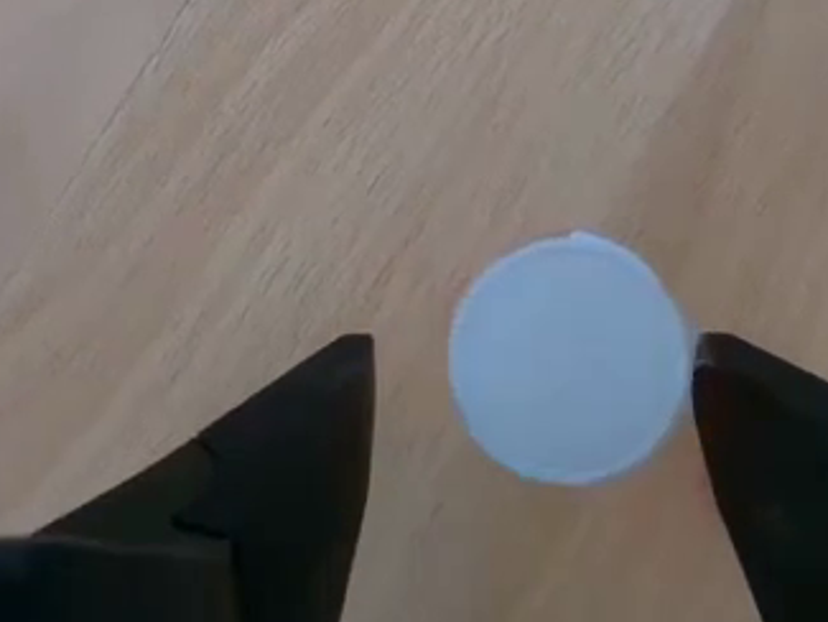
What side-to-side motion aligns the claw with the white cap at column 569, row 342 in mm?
right by 2 millimeters
